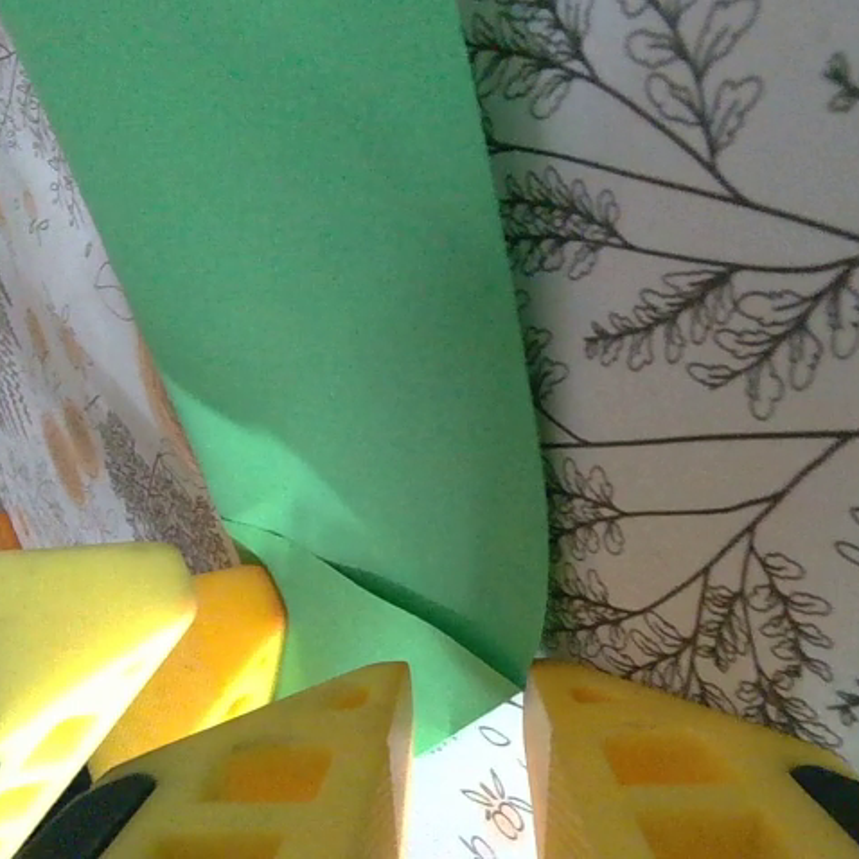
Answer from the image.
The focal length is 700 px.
Prompt: How far is the green paper at pixel 277,153 laterally from where the fingertips are? Report lengths in mm. Roughly is fine.
Response: left: 25

Prompt: Homework: in the wrist camera image, how far above or below the gripper axis is the green paper at pixel 277,153? Report lengths in mm. Roughly is fine.
Response: up: 65

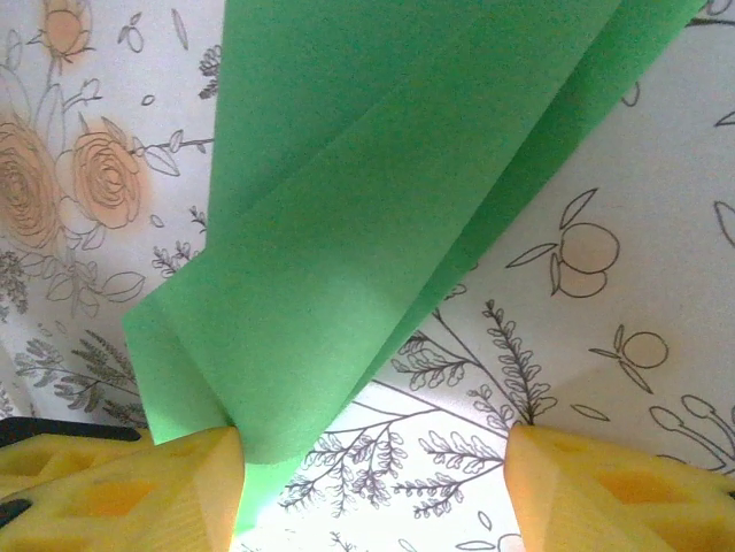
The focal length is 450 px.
Prompt: How far is the green paper at pixel 340,236 laterally from where the fingertips are? Report lengths in mm. Roughly is fine.
Response: left: 7

Prompt: Homework: in the wrist camera image, how far above or below the gripper axis is the green paper at pixel 340,236? Report lengths in mm. Roughly is fine.
Response: up: 43

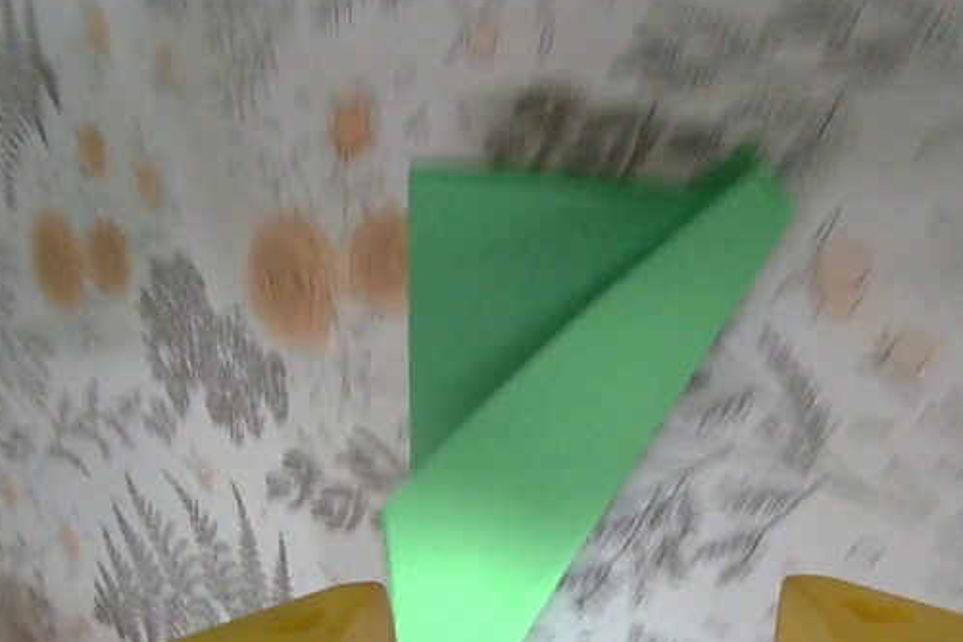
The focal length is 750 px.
Prompt: Homework: in the wrist camera image, how far above or below the gripper axis is the creased bright green paper plane? Report lengths in mm. Roughly is fine.
Response: up: 10

